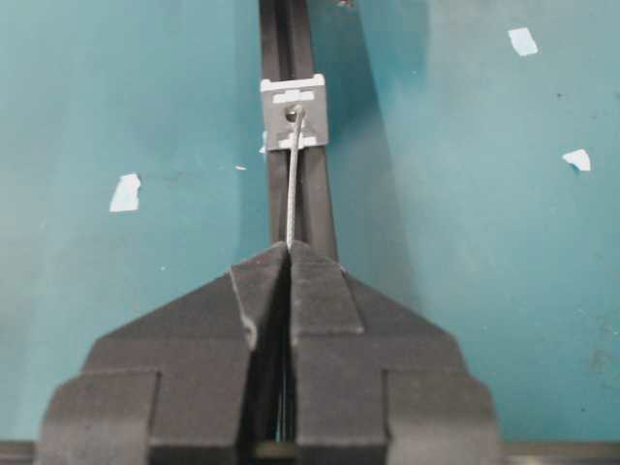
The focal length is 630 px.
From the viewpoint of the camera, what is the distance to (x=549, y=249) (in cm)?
22.5

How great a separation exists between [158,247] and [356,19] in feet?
0.500

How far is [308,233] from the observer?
7.53 inches

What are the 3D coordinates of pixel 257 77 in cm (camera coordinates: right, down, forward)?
(-2.2, -7.4, 28.3)

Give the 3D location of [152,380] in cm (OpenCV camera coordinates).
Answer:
(-1.8, 1.6, 7.2)

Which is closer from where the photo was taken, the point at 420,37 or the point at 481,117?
the point at 481,117

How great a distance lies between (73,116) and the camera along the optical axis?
275 millimetres

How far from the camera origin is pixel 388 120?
0.265 meters

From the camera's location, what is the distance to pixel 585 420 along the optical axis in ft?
0.625

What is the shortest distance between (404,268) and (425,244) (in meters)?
0.013

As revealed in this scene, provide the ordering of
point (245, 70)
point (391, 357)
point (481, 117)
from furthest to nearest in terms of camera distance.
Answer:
point (245, 70) → point (481, 117) → point (391, 357)

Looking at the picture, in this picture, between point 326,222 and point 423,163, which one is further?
point 423,163

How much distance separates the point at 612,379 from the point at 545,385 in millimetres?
21

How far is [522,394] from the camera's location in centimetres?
19.6

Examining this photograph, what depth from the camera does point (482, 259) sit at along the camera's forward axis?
0.736 ft

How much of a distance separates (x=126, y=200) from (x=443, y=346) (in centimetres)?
19.1

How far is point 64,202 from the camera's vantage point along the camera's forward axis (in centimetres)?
24.8

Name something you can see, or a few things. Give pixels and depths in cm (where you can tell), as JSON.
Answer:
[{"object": "metal fitting", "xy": [295, 110], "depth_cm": 19.4}, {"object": "black rail", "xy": [308, 207], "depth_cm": 19.6}, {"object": "wire", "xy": [293, 178]}]
